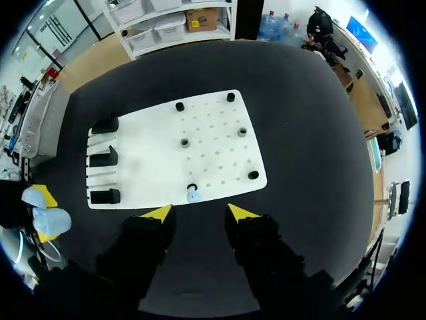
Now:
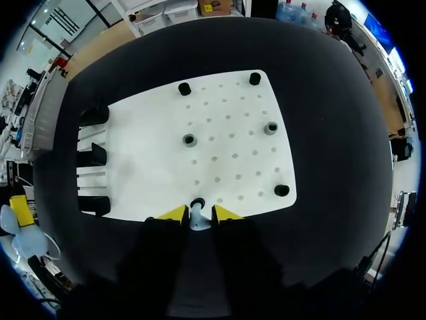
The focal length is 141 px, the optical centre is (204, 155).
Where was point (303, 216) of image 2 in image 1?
[277, 197]
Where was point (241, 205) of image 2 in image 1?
[224, 187]
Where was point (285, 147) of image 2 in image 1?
[254, 144]
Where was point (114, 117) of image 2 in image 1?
[123, 127]
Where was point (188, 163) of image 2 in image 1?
[184, 159]
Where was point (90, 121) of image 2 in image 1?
[102, 129]
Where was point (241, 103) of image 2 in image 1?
[221, 115]
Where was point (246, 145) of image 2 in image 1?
[225, 145]
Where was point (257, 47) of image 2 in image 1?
[235, 70]
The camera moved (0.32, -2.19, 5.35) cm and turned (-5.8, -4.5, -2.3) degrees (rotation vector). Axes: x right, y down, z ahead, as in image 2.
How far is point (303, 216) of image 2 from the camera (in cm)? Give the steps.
In image 1: (277, 197)
Lens distortion: too large to triangulate
Estimated depth ≈ 11.7 cm
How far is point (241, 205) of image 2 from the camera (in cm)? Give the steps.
In image 1: (224, 187)
Lens distortion: small
Corrected for the turn = (224, 187) rotated by (5.8, 4.5, 2.3) degrees = (234, 174)
Disparity in y = 174 − 205 = -31 px
Pixels from centre = 174 − 155 = 19 px
Depth = (focal length × move down − pixels from centre × move ahead) ÷ disparity = (141 × (-2.19) − 19 × 5.35) ÷ (-31) = (-308.79 − 101.65) ÷ (-31) = -410.44 ÷ (-31) = 13.2 cm
